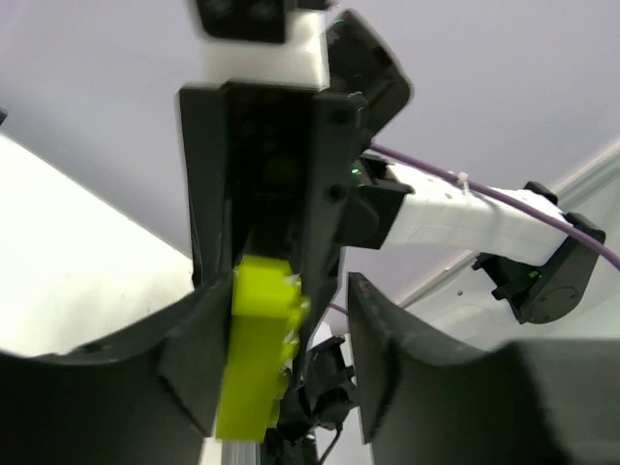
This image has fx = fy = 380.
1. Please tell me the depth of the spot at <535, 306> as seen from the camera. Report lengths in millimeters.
384 millimeters
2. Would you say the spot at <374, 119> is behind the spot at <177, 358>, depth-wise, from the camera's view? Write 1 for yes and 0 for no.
1
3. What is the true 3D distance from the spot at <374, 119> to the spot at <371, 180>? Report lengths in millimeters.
49 millimeters
